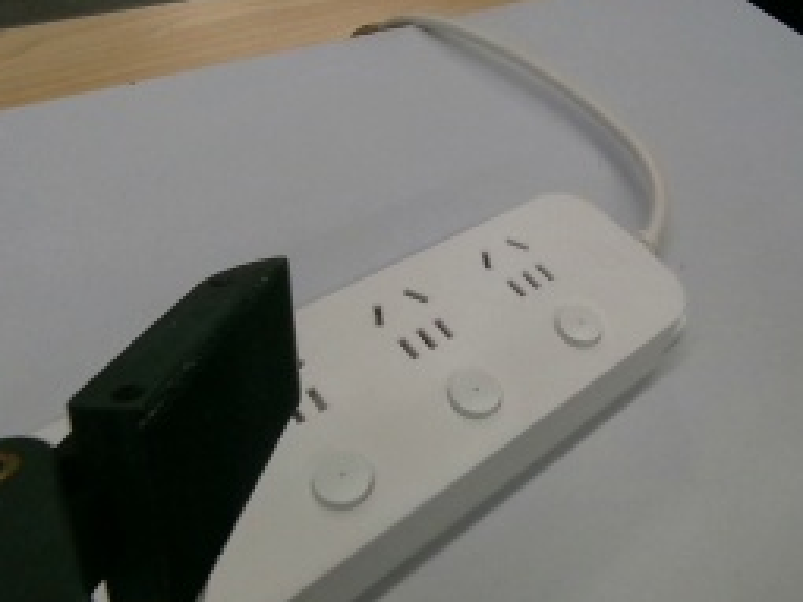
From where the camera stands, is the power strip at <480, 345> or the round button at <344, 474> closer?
round button
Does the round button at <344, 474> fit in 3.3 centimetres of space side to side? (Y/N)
Y.
